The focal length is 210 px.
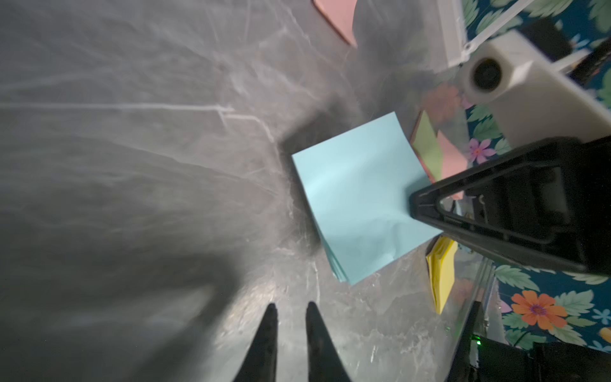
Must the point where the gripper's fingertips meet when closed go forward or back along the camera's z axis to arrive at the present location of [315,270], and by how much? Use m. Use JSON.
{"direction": "forward", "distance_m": 0.047}

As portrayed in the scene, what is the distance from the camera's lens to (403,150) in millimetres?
152

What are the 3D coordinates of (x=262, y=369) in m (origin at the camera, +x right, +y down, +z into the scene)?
(-0.009, 0.048, 0.062)

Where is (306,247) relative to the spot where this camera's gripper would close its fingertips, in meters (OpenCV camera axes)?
(0.007, -0.017, 0.043)

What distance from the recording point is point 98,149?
0.08 m

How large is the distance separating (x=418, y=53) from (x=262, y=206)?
12.90 inches

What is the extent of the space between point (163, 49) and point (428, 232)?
0.589 ft

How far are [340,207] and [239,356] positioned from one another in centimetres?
9.3

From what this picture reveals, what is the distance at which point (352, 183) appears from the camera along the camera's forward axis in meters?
0.14

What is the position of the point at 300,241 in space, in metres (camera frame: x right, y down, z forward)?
(0.003, 0.029, 0.135)

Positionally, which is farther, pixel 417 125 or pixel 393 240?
pixel 417 125

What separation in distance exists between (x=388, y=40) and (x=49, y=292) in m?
0.32

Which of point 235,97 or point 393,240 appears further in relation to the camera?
point 393,240

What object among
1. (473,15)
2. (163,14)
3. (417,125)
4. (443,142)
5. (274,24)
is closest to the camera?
(163,14)

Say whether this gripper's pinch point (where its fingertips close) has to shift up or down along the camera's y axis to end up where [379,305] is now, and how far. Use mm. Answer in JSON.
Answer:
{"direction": "down", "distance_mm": 43}

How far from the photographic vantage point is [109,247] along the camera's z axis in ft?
0.25

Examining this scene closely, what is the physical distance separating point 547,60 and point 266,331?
191mm

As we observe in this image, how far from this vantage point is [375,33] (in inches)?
8.82

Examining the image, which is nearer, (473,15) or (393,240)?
(393,240)

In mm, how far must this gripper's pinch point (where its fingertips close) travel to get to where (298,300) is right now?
37

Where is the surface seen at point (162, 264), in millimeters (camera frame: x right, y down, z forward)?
(-54, 28, 87)

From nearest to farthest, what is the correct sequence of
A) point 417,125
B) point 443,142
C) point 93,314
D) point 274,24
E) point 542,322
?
point 93,314
point 274,24
point 417,125
point 443,142
point 542,322

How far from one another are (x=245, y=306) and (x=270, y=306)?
24mm

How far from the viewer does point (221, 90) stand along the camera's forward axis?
0.11 metres

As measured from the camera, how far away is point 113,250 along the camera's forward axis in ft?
0.26

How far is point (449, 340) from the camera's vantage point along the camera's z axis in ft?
0.97

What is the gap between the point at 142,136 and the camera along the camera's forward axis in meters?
0.09
